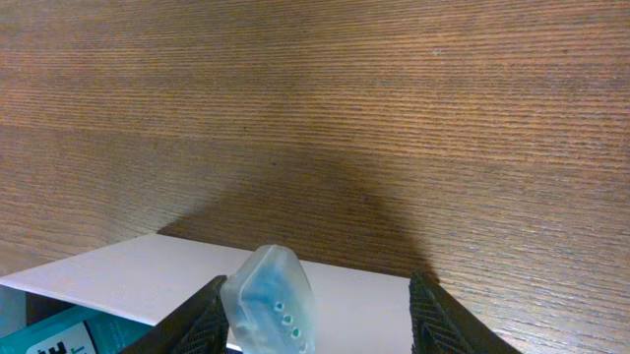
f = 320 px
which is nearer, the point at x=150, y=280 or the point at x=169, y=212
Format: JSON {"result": "point at x=150, y=280"}
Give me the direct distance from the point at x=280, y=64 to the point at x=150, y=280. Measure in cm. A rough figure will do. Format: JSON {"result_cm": 14}
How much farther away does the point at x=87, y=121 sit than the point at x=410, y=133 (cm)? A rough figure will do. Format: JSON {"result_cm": 6}
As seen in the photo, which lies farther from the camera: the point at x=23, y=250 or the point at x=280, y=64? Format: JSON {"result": "point at x=23, y=250"}
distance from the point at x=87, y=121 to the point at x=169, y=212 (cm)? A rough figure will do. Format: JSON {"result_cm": 10}
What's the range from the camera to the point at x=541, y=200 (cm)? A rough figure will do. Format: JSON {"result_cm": 16}
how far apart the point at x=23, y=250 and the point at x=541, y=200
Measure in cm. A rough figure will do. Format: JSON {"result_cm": 38}
